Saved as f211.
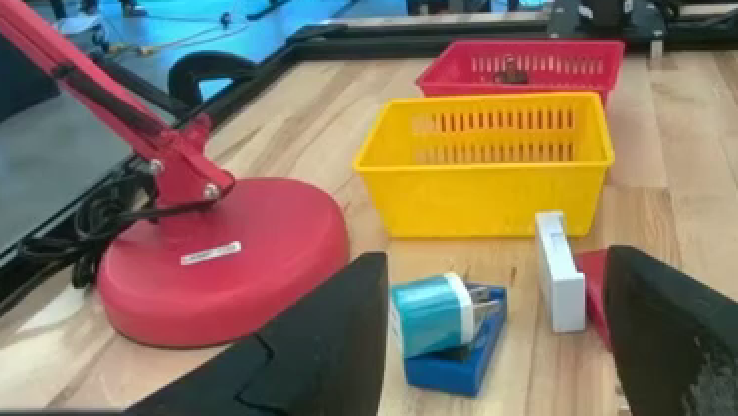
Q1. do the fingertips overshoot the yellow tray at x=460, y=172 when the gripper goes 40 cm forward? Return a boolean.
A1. true

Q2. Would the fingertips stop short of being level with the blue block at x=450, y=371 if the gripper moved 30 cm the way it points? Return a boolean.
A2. false

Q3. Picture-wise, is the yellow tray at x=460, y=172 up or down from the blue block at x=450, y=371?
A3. up

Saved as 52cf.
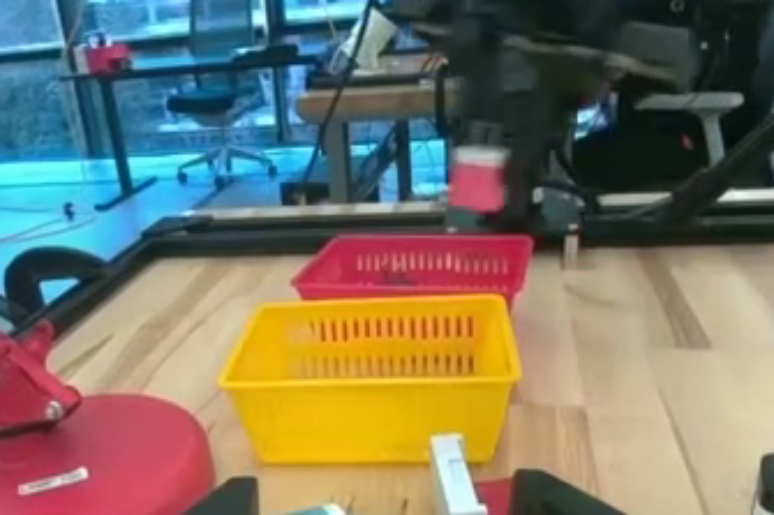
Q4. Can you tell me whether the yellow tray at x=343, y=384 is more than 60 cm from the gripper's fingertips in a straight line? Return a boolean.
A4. false

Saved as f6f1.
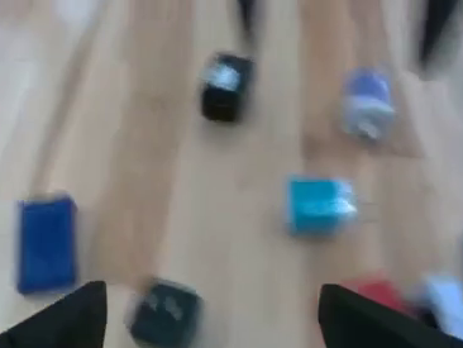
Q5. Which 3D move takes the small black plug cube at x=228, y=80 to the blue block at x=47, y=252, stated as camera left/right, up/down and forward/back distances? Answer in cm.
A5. 11.3 left, 11.7 down, 3.8 back

